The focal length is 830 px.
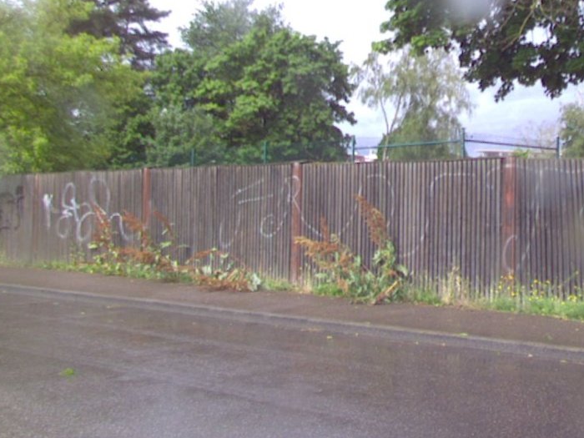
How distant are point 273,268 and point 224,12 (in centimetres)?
6612

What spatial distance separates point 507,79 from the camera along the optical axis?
19253mm

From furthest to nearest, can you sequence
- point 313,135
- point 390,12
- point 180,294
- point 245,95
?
point 313,135 > point 245,95 > point 390,12 > point 180,294

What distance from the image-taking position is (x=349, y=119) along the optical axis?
73.1 m

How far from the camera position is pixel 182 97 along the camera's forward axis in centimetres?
7031

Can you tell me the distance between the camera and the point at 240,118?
66996mm

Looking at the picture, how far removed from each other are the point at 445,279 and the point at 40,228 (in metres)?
10.8

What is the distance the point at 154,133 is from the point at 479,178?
181 feet

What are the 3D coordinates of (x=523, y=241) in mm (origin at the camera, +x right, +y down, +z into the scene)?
(3165, 308, 11125)

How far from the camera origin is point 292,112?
70802 mm

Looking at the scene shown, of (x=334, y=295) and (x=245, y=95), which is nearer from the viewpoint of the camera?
(x=334, y=295)

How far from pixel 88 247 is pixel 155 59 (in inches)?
2487

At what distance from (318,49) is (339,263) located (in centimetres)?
6108

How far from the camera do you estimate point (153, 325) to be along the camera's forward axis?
15.0 metres

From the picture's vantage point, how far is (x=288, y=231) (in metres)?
14.0

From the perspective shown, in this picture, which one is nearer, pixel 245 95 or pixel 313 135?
pixel 245 95

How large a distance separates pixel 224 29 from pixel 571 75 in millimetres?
57485

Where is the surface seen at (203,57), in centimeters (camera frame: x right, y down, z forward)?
(-735, -1337, 7177)

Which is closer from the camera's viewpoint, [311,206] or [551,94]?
[311,206]

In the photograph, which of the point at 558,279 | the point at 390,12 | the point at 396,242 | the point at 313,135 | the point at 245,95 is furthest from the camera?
the point at 313,135

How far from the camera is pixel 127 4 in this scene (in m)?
75.4

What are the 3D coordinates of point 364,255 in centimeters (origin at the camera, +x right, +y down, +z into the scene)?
(114, 55, 1296)

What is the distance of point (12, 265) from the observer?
19.7m
